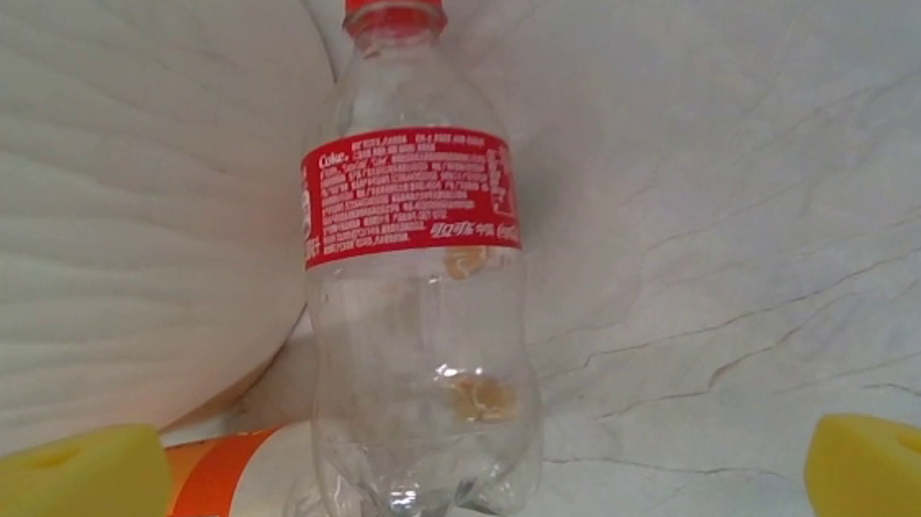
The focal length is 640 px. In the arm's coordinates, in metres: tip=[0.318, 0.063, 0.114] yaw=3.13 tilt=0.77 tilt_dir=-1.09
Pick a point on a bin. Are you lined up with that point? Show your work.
Bin: at (105, 208)
Going straight down, the gripper lands at: (632, 397)
Offset right in the image ≈ -0.106 m
Offset up in the image ≈ 0.049 m
Image right, in the arm's axes = (cos(yaw), sin(yaw)) = (cos(3.13), sin(3.13)) = (-1.000, 0.012)
Image up, in the arm's axes = (-sin(yaw), cos(yaw)) = (-0.012, -1.000)
Move = offset right × image right + offset up × image up = -0.106 × (-1.000, 0.012) + 0.049 × (-0.012, -1.000) = (0.105, -0.050) m
Goal = tip + move = (0.318, 0.063) + (0.105, -0.050) = (0.423, 0.013) m
Distance to move = √(0.105² + (-0.050)²) = 0.116 m
Lined up (within 0.02 m)? 0.116 ≥ 0.02, so no
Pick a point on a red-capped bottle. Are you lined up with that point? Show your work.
Red-capped bottle: at (416, 306)
Going straight down, the gripper lands at: (632, 397)
Offset right in the image ≈ -0.044 m
Offset up in the image ≈ 0.024 m
Image right, in the arm's axes = (cos(yaw), sin(yaw)) = (cos(3.13), sin(3.13)) = (-1.000, 0.012)
Image up, in the arm's axes = (-sin(yaw), cos(yaw)) = (-0.012, -1.000)
Move = offset right × image right + offset up × image up = -0.044 × (-1.000, 0.012) + 0.024 × (-0.012, -1.000) = (0.044, -0.025) m
Goal = tip + move = (0.318, 0.063) + (0.044, -0.025) = (0.362, 0.038) m
Distance to move = √(0.044² + (-0.025)²) = 0.051 m
Lined up (within 0.02 m)? 0.051 ≥ 0.02, so no
